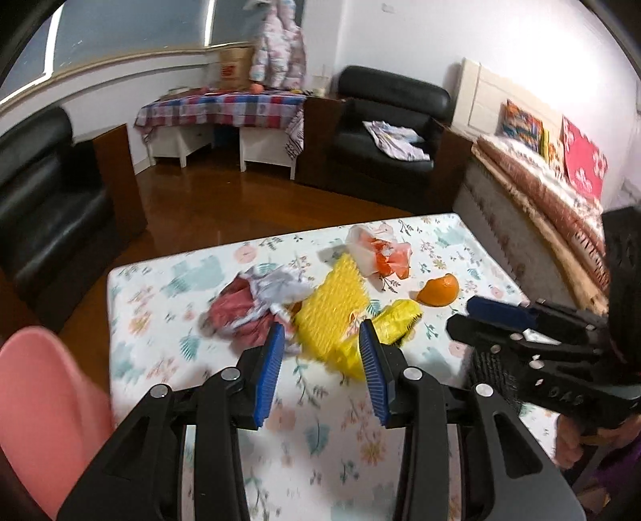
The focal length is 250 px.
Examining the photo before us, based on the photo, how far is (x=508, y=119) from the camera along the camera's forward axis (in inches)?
44.91

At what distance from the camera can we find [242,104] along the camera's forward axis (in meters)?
1.157

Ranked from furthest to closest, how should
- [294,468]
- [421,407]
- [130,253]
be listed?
[130,253]
[294,468]
[421,407]

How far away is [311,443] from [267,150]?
5.061 ft

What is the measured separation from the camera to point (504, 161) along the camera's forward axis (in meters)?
0.834

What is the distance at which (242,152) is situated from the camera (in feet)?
4.673

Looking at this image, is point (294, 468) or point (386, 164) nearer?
point (294, 468)

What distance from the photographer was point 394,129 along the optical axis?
126.4 cm

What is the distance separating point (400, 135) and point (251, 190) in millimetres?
923

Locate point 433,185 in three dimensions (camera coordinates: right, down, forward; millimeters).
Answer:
(606, -426, 1194)

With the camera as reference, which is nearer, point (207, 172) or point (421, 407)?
point (421, 407)

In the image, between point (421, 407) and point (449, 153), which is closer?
point (421, 407)

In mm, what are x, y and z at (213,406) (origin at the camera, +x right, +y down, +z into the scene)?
(-33, 43, 61)

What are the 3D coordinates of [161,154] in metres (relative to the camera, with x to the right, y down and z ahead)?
(-1.254, -0.854, 1.495)

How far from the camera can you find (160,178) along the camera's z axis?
55.60 inches

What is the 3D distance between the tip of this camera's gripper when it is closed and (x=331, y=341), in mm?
70

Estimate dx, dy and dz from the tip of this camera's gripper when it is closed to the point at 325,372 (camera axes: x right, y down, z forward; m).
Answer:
(0.003, 0.054, 0.058)

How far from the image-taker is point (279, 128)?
1249 mm

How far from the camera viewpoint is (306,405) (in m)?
0.167

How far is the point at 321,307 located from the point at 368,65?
76.85 inches

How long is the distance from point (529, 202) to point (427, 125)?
102.4 cm

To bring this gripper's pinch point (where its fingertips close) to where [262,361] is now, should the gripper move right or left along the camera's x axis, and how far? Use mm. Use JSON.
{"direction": "left", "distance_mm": 23}

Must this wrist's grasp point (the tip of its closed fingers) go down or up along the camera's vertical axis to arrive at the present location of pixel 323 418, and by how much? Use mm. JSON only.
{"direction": "down", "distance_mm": 82}

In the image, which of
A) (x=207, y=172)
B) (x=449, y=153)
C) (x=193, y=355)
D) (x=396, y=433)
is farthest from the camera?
(x=207, y=172)

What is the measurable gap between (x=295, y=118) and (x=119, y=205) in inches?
38.23

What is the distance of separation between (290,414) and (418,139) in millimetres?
1564

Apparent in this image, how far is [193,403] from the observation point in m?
0.066
